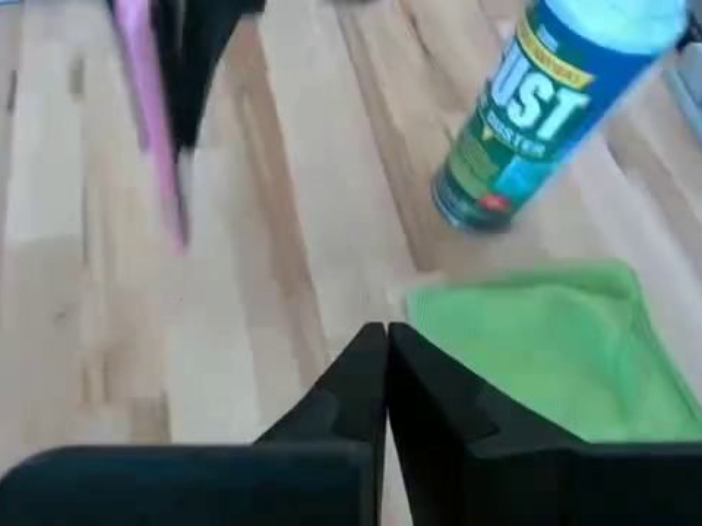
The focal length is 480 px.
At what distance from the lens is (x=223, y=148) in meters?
0.340

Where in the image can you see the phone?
(149, 119)

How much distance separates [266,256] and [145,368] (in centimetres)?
9.8

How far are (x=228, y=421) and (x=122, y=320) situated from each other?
86 millimetres

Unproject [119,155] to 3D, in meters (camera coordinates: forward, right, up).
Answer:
(0.324, -0.160, 0.074)

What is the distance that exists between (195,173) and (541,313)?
9.78 inches

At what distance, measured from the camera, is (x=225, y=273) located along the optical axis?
11.62 inches

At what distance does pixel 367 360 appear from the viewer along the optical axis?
0.082m

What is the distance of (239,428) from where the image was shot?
0.255 m

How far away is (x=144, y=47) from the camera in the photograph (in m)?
0.170

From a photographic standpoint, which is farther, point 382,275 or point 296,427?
point 382,275

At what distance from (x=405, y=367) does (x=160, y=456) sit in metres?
0.055

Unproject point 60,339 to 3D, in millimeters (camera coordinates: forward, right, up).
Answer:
(262, -163, -43)

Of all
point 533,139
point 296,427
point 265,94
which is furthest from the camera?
point 265,94

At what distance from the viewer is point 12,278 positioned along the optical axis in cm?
27.3

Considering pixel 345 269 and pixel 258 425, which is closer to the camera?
pixel 258 425

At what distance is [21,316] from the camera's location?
0.867ft

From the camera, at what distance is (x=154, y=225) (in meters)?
0.303
